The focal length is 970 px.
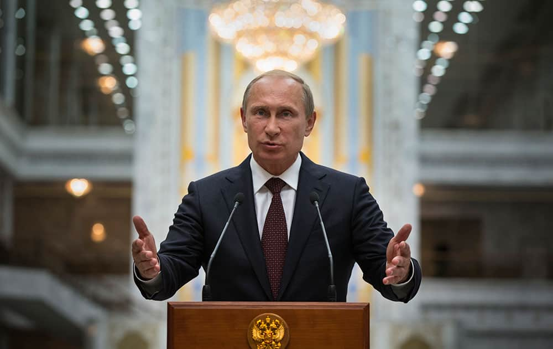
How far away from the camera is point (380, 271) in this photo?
268 centimetres

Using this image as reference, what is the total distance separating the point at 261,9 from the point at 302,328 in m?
11.6

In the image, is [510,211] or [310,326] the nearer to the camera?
[310,326]

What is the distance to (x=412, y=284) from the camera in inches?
100

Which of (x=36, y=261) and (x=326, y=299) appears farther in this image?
(x=36, y=261)

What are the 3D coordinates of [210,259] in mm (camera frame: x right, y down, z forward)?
(-179, 232, 2639)

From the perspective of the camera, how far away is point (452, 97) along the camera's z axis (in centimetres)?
2048

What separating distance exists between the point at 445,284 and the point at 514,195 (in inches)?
145

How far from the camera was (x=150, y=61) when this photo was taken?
1503cm

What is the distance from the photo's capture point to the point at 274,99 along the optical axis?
2.71m

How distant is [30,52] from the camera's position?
18.9 meters

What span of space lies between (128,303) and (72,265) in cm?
344

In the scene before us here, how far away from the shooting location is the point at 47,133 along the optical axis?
18.9 metres

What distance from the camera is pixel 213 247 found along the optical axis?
2777 millimetres

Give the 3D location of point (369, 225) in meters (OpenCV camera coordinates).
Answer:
(0.27, 0.14, 2.76)

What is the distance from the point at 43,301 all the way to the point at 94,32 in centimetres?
545

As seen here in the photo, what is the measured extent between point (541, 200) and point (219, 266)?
2101cm

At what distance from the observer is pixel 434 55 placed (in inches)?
751

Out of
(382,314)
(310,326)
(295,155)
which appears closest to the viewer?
(310,326)

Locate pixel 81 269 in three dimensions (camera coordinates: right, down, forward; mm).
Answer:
(-4023, 1952, 19891)

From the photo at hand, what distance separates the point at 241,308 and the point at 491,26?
18.1 meters

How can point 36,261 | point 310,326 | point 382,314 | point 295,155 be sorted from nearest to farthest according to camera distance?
point 310,326
point 295,155
point 382,314
point 36,261

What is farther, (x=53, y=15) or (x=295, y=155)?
(x=53, y=15)
